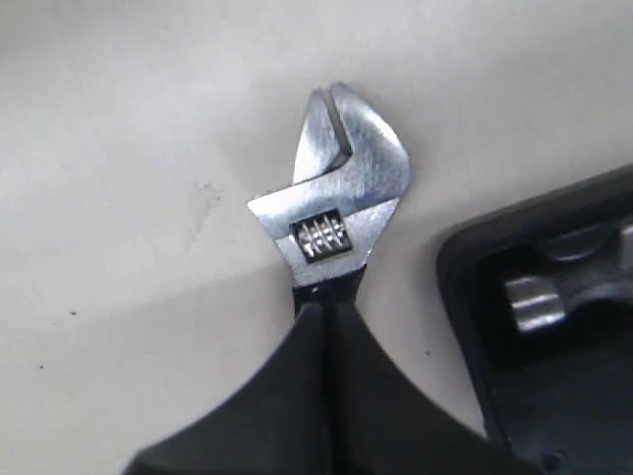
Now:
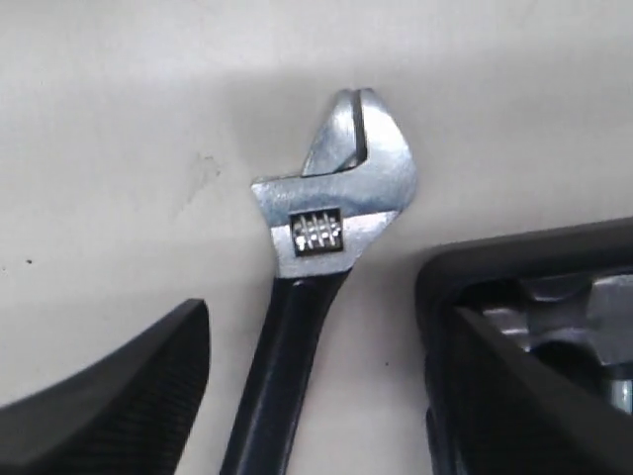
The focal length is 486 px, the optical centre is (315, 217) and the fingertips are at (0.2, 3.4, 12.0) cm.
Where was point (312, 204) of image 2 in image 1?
[309, 209]
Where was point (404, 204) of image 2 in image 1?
[401, 190]
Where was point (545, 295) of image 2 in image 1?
[568, 254]
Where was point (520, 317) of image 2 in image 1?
[547, 282]
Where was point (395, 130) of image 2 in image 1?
[375, 119]
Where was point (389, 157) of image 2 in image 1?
[375, 147]
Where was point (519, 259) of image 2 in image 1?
[533, 220]
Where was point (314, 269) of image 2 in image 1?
[328, 273]
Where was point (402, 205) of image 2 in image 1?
[399, 192]
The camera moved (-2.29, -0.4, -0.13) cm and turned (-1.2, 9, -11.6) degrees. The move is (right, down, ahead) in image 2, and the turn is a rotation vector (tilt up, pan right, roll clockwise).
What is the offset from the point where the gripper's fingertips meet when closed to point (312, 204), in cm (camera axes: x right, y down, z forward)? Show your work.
Match in image 1: (309, 209)
Lens distortion: small
With the camera's turn undone = (309, 209) rotated by (1.2, -9, 11.6) degrees = (235, 190)
Disparity in x = 235 - 312 = -77 px
Pixels from centre = 235 - 315 = -80 px
Depth = (focal length * move right - pixels from centre * move ahead) / disparity = (486 * (-2.29) - (-80) * (-0.13)) / (-77) = (-1112.94 - 10.4) / (-77) = -1123.34 / (-77) = 14.6 cm
Right of the camera = (x - centre x) * depth / focal length = (312 - 315) * 14.6 / 486 = -0.1 cm
Down from the camera = (y - centre y) * depth / focal length = (204 - 217) * 14.6 / 486 = -0.4 cm
Offset = (right, down, depth) - fingertips = (-0.1, -0.4, 14.6) - (0.2, 3.4, 12.0) = (-0.3, -3.8, 2.6) cm
Is that point where the fingertips would close? no
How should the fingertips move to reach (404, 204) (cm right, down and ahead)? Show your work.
Match in image 1: (401, 190)
Lens distortion: small
With the camera's turn undone = (401, 190) rotated by (1.2, -9, 11.6) degrees = (329, 190)
Disparity in x = 329 - 404 = -75 px
Pixels from centre = 329 - 315 = 14 px
Depth = (focal length * move right - pixels from centre * move ahead) / disparity = (486 * (-2.29) - 14 * (-0.13)) / (-75) = (-1112.94 - (-1.82)) / (-75) = -1111.12 / (-75) = 14.8 cm
Right of the camera = (x - centre x) * depth / focal length = (404 - 315) * 14.8 / 486 = 2.7 cm
Down from the camera = (y - centre y) * depth / focal length = (204 - 217) * 14.8 / 486 = -0.4 cm
Offset = (right, down, depth) - fingertips = (2.7, -0.4, 14.8) - (0.2, 3.4, 12.0) = (2.5, -3.8, 2.8) cm
Is that point where the fingertips would close? no
